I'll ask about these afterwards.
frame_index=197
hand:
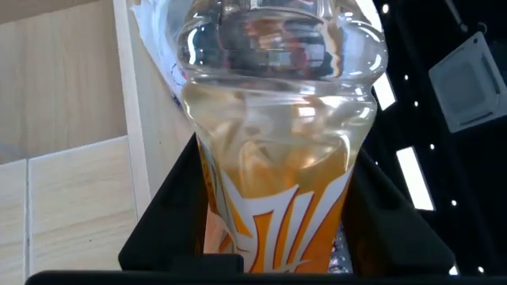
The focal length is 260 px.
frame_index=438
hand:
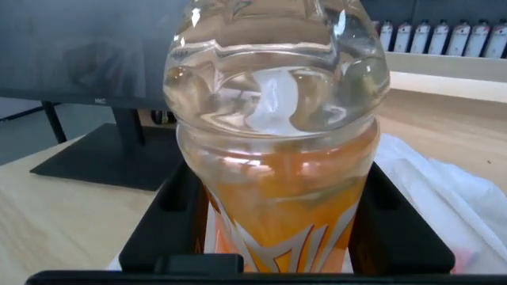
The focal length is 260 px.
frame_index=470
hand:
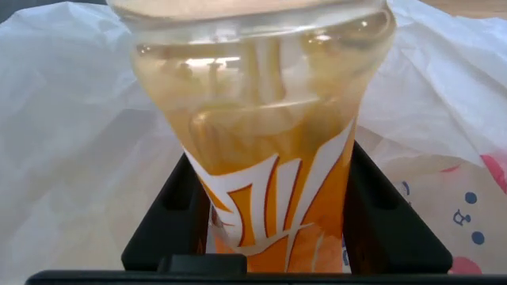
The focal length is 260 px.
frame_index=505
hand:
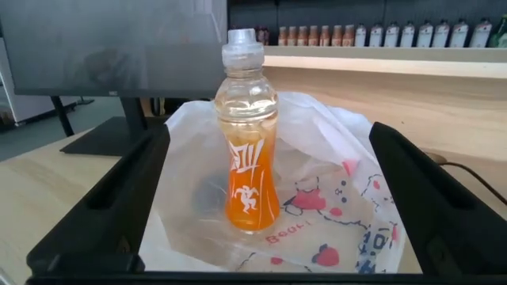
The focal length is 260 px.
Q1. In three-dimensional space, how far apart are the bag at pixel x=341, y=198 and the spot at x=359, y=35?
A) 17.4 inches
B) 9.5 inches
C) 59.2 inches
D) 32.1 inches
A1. C

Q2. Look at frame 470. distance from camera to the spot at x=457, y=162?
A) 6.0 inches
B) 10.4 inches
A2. A

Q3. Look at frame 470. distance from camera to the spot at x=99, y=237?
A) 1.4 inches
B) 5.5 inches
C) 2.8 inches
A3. B

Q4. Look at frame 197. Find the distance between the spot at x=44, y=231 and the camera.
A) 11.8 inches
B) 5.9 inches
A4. A

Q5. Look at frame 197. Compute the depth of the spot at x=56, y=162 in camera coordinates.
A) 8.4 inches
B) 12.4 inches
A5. B

